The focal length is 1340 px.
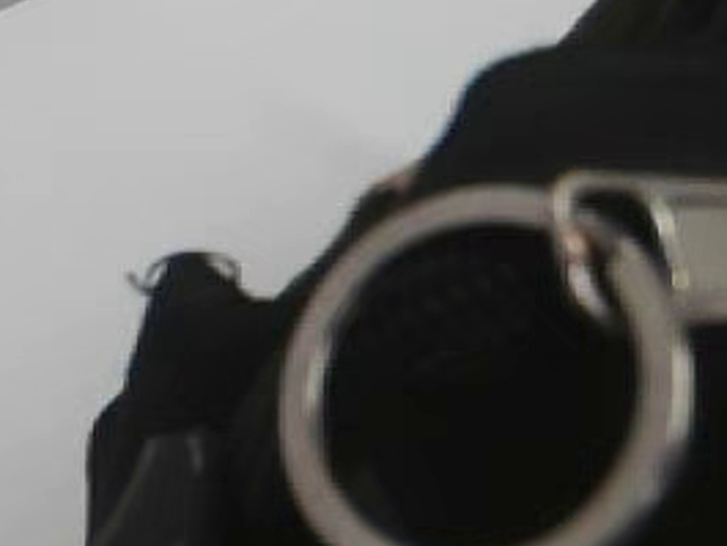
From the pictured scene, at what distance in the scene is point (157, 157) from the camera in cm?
43.3

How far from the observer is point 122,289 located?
390 mm

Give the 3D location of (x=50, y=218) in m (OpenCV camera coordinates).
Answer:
(-0.097, -0.017, 0.409)

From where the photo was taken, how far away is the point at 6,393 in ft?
1.18

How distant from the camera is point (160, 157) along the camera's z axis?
43.3 centimetres

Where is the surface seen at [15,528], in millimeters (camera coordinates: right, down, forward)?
(-86, 63, 331)

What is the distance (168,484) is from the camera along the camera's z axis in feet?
0.35

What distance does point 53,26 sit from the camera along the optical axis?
1.574 ft

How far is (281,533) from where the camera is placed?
0.324ft

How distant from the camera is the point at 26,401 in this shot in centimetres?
35.8

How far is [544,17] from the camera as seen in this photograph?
1.663ft
